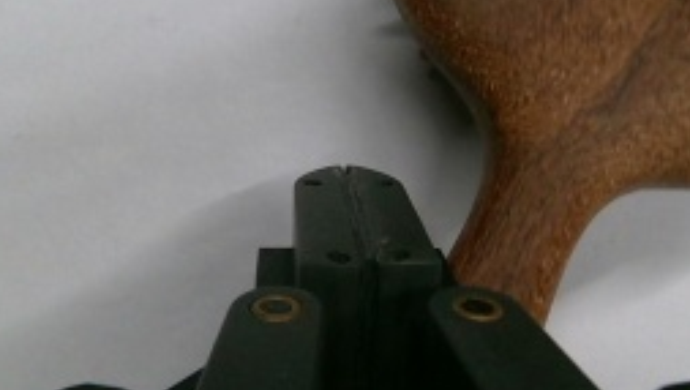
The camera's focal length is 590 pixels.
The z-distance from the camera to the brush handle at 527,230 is 3.6 inches.
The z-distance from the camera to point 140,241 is 4.4 inches.
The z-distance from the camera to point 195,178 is 4.6 inches.
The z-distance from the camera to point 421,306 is 3.0 inches.
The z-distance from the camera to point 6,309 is 4.1 inches.
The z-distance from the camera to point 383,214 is 3.5 inches.
